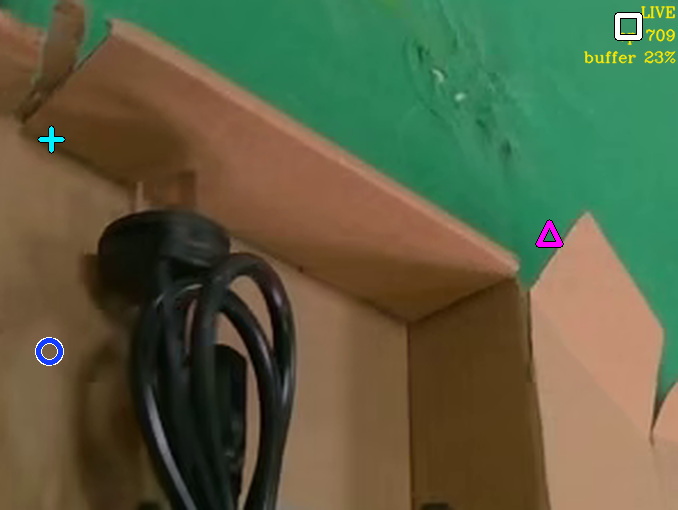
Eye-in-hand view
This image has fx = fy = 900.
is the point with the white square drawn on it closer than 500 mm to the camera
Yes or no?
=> no
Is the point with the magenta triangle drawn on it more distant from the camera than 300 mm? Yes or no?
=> yes
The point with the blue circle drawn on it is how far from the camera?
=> The camera is separated from the point with the blue circle drawn on it by 238 mm.
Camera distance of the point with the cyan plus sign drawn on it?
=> Measured from the camera, the point with the cyan plus sign drawn on it is 256 mm away.
